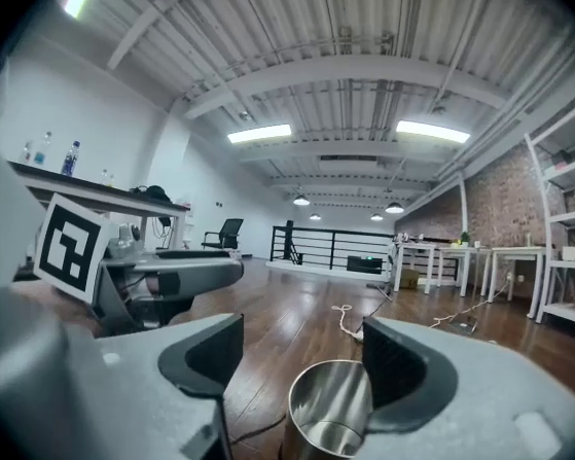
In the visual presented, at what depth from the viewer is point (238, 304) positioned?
122.4 centimetres

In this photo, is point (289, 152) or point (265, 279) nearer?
point (265, 279)

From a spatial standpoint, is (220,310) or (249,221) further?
(249,221)

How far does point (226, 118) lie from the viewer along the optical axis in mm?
2657

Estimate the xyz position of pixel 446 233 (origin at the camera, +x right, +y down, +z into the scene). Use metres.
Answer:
(3.962, 0.023, 2.734)

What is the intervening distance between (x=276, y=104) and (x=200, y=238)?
2903mm

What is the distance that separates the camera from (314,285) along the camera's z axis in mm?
2099

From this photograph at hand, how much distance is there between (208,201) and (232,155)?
1.358 meters

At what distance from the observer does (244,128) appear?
292.6 cm

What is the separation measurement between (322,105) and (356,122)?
2.389 ft

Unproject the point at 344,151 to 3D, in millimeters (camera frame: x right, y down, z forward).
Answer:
(1152, -1654, 2934)

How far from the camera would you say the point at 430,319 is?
89.5 centimetres

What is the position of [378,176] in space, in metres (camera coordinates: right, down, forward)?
(2.711, -1.665, 4.128)

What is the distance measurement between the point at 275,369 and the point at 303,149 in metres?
3.625

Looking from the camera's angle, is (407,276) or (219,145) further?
(219,145)

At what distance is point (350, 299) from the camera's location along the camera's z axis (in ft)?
5.021

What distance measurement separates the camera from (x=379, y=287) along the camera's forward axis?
207.2 centimetres

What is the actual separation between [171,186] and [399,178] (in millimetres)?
5579

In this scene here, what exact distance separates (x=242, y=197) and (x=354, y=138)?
10.378 ft

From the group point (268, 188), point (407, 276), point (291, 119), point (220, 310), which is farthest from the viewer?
point (268, 188)

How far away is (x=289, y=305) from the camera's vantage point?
4.329ft

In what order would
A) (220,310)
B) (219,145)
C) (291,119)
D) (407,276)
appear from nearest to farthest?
(220,310), (407,276), (291,119), (219,145)

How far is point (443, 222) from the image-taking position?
2895 mm
